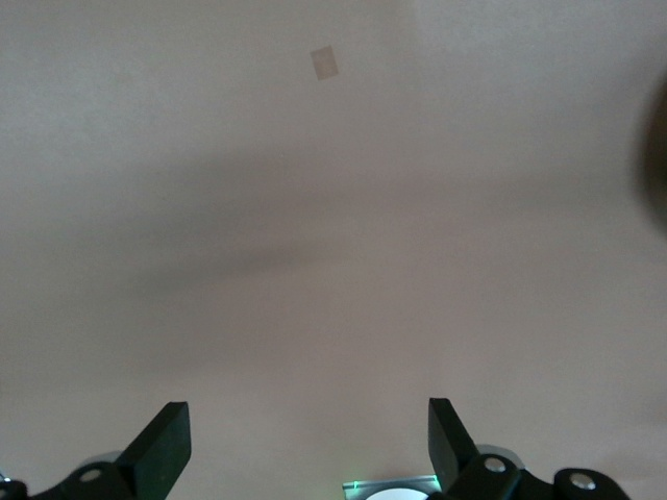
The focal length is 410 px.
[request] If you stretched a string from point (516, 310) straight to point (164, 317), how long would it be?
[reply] 47.9 centimetres
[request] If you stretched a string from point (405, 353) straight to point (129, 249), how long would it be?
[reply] 39.6 centimetres
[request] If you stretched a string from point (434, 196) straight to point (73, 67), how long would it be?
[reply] 42.9 centimetres
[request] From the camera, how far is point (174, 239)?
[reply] 51.3 centimetres
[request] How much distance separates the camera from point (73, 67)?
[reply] 44.0 centimetres
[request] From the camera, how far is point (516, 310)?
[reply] 53.5 centimetres
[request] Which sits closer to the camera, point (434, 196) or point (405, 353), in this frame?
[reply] Point (434, 196)
